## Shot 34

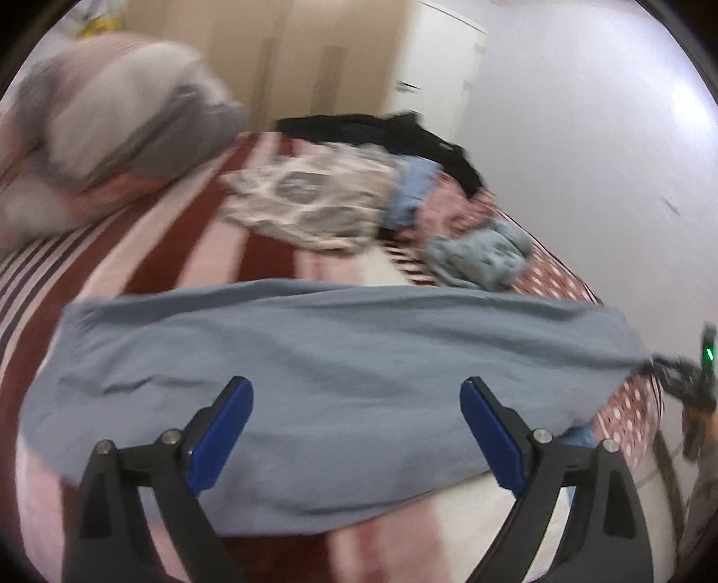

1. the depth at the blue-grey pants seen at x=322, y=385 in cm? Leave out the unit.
19.6
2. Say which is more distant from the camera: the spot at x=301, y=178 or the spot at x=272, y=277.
spot at x=301, y=178
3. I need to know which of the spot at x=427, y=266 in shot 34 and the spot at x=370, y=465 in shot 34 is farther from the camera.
spot at x=427, y=266 in shot 34
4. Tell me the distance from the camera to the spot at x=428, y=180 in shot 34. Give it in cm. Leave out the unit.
42.6
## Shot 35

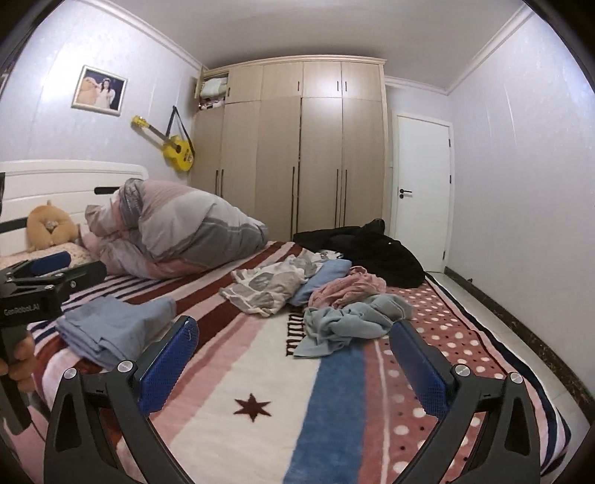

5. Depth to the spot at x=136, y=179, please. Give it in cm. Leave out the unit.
73.6
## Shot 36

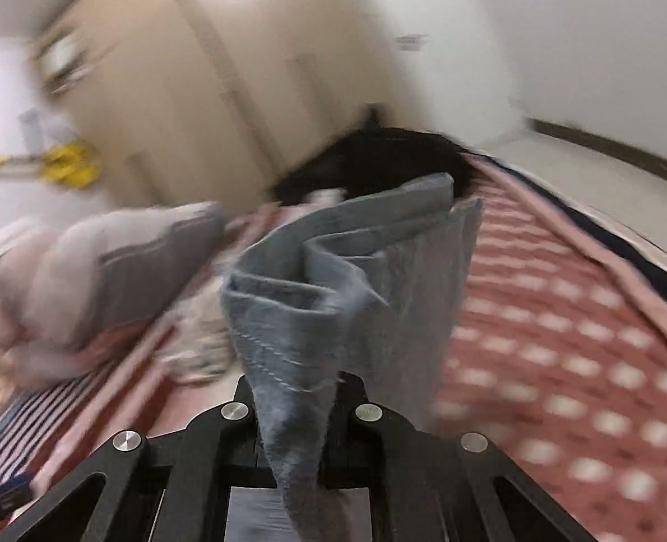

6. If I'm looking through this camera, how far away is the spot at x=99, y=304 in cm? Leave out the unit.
63.2
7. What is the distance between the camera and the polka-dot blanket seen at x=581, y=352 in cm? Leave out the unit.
22.6
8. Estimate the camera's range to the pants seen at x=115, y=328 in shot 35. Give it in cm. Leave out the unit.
32.5
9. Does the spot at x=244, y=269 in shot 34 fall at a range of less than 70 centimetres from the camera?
Yes.
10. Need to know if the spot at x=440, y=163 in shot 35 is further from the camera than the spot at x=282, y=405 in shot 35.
Yes.
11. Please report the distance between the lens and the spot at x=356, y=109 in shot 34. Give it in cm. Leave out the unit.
161.4
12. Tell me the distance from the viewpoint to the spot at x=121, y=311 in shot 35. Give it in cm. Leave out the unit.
39.6
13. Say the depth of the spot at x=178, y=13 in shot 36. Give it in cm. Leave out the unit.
152.1
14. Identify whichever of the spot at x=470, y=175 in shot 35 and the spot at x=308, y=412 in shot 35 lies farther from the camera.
spot at x=470, y=175 in shot 35
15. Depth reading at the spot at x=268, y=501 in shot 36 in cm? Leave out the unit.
23.6
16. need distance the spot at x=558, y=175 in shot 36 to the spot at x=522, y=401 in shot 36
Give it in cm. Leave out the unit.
185.0
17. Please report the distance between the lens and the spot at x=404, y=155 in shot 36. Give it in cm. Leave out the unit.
65.1
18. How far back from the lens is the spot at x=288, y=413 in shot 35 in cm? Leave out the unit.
25.3
